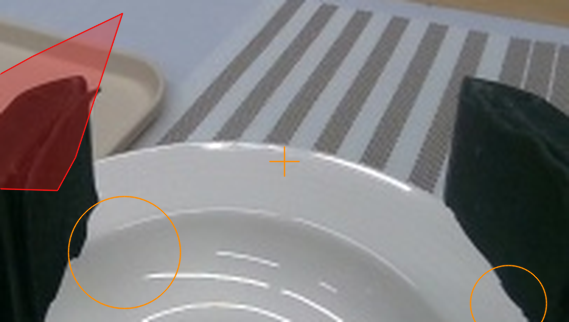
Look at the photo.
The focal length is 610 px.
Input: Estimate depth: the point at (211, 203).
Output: ~9 in
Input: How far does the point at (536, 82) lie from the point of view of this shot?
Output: ~12 in
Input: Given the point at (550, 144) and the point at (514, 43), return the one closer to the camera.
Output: The point at (550, 144)
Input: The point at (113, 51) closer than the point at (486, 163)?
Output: No
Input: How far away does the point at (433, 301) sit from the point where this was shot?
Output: ~7 in
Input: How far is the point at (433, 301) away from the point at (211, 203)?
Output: ~3 in
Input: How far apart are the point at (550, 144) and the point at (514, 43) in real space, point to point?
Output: ~11 in
